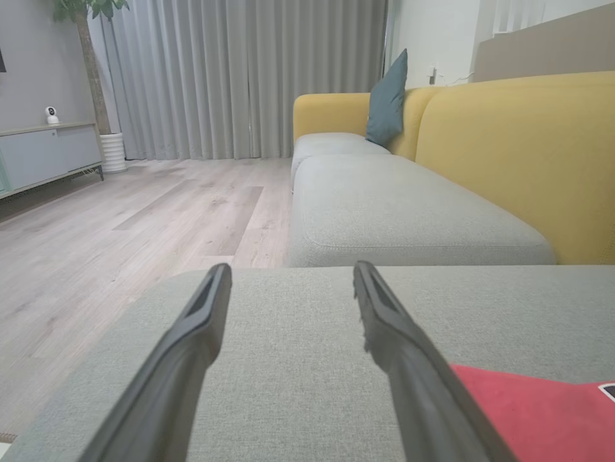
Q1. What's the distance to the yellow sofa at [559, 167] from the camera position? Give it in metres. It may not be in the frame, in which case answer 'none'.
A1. 0.73

